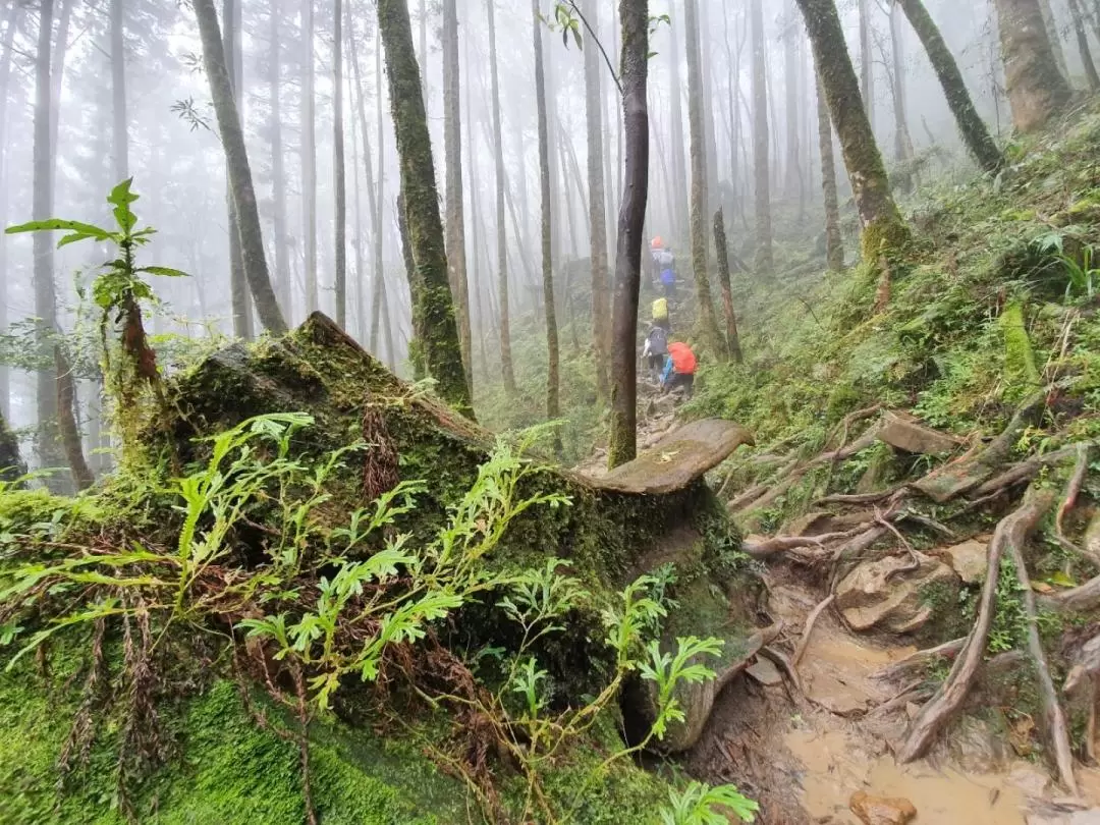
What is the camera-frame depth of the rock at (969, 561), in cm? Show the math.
Opposite edges: (971, 539), (971, 585)
Real size across the line of sight ~ 27.8 cm
Size in the image = 585 - 539 = 46 px
Focal length ~ 510 px
Depth = focal length * real size / size in the image = 510 * 27.8 / 46 = 308.2 cm
